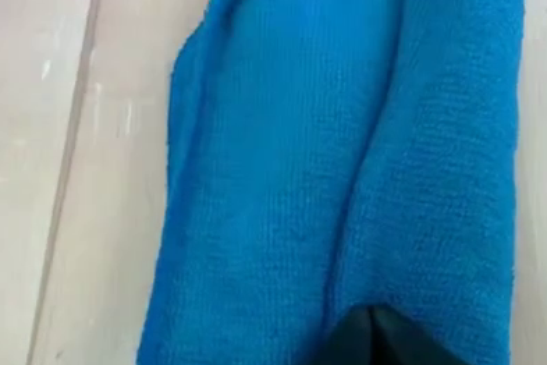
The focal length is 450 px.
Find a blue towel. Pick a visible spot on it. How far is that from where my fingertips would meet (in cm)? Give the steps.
Where the fingertips would meet: at (365, 328), depth ≈ 11.0 cm
Blue towel: at (343, 113), depth ≈ 11.6 cm
Forward = object depth - fingertip depth = 11.6 - 11.0 = 0.6 cm
Right of the fingertips ≈ -0.5 cm
Down from the fingertips ≈ -5.4 cm
Distance = √(forward² + right² + down²) = √(0.6² + (-0.5)² + (-5.4)²) = 5.5 cm
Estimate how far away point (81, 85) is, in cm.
13.1
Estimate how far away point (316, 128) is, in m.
0.115
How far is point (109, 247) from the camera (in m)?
0.121
